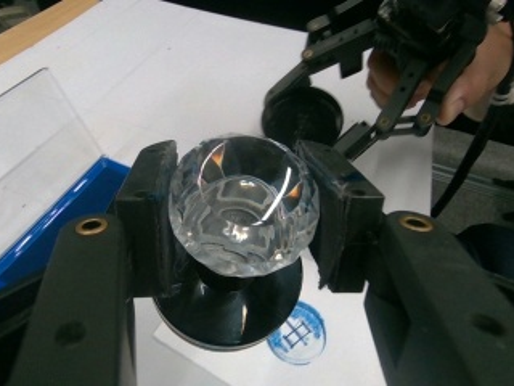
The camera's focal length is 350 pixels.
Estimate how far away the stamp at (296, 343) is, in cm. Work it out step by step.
Physical size: about 3.8 cm
Edges: (283, 359), (319, 316)
Size in pixels = sqrt((319 - 283)^2 + (359 - 316)^2) = 56 px
Depth = focal length * physical size / size in pixels = 350 * 3.8 / 56 = 23.8 cm
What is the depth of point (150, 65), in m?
0.435
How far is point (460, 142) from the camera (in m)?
1.405
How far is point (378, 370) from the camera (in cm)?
21.5
